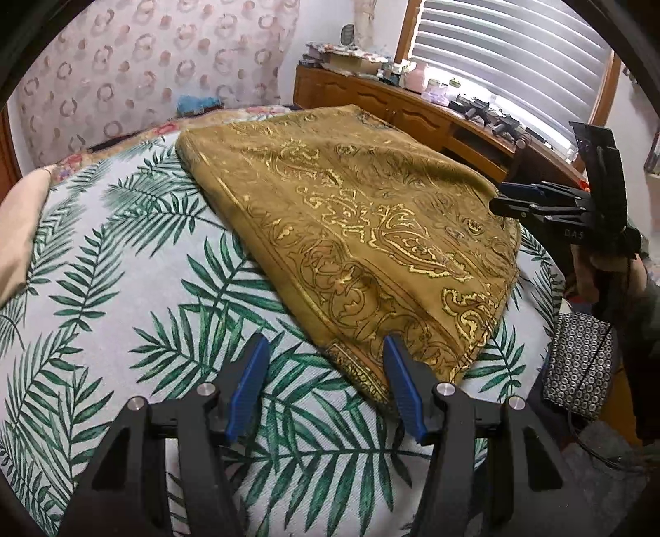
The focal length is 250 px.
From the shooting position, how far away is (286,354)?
12.8 centimetres

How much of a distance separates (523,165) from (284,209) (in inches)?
32.73

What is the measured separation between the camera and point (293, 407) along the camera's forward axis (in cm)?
11.1

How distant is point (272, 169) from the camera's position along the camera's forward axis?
0.223 m

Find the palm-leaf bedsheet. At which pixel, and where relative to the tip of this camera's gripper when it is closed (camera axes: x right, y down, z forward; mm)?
(123, 289), offset (-138, -25, 1)

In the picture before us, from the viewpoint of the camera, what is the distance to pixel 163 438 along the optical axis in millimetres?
60

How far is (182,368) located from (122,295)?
73 mm

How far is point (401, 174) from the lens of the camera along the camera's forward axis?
234 mm

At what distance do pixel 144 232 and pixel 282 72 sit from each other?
2.232 metres

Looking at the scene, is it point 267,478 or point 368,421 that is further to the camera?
point 368,421

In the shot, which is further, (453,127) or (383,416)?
(453,127)

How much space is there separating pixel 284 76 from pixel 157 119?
3.635 ft

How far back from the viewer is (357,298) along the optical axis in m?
0.131

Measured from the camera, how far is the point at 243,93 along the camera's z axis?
5.161 feet

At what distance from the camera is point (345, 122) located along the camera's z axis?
1.077 ft

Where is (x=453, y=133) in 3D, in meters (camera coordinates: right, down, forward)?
(0.642, -0.722, 1.041)

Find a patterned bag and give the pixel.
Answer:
(578, 367)

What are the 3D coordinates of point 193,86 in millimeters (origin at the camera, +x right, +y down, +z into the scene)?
(-1000, -1393, 1295)

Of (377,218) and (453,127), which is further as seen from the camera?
(453,127)
